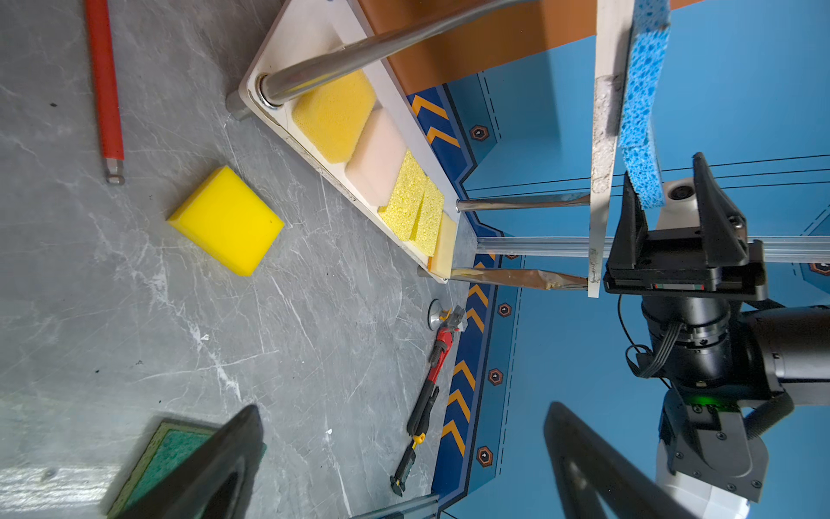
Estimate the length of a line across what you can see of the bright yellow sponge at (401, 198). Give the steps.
Physical size ≈ 12.3 cm
Endpoints: (392, 230), (414, 158)
Size in pixels = √((414 - 392)² + (230 - 158)²) = 75 px
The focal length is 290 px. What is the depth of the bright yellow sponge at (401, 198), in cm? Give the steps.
Depth = focal length · physical size / size in pixels = 290 · 12.3 / 75 = 47.6 cm
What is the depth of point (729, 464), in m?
0.247
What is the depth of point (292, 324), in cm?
39.0
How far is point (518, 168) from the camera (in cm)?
73.8
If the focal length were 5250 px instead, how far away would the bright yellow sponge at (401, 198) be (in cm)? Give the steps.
Depth = focal length · physical size / size in pixels = 5250 · 12.3 / 75 = 861.0 cm
